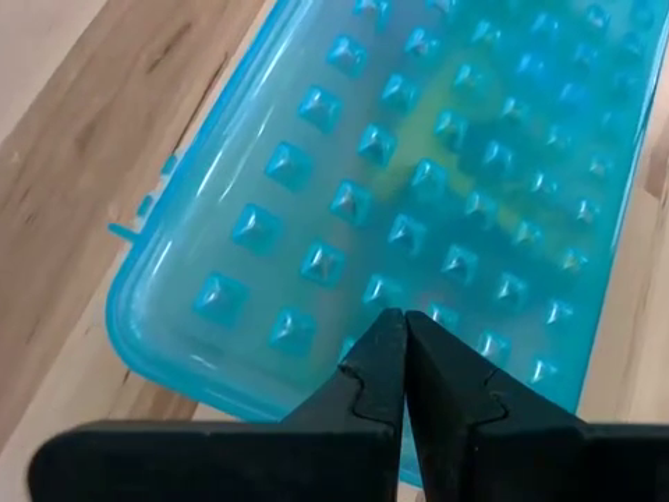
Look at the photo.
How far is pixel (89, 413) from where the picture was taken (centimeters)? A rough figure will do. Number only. 14
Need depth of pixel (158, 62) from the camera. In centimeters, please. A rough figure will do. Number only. 16
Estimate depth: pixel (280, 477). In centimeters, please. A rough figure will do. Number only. 4
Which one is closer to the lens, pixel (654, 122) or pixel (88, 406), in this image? pixel (88, 406)
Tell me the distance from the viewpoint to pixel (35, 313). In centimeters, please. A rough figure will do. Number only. 14
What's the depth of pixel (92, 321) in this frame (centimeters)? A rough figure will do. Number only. 14
